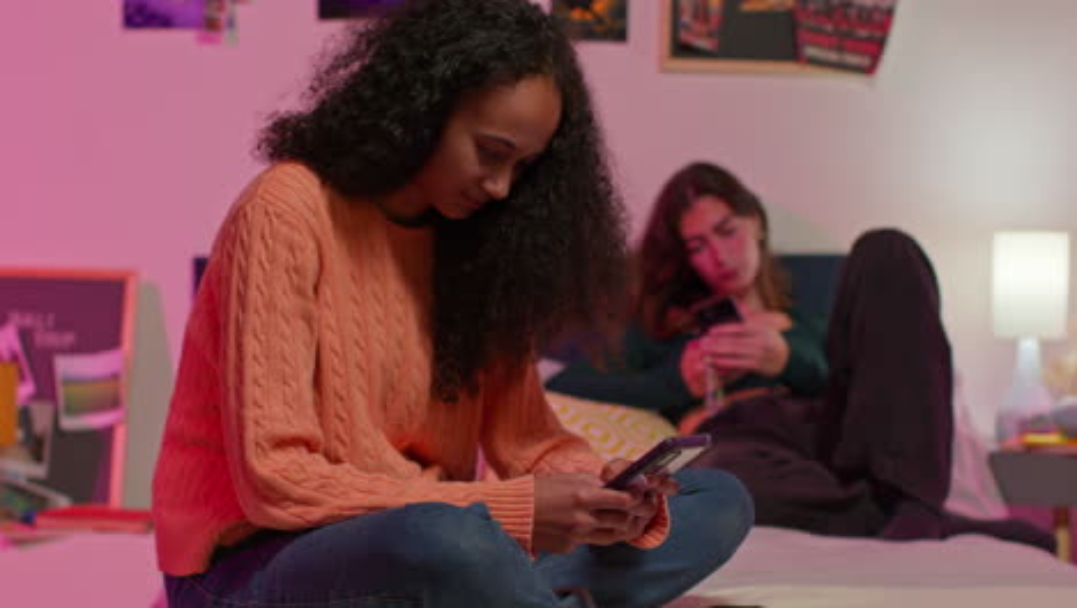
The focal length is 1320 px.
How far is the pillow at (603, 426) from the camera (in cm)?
279.5
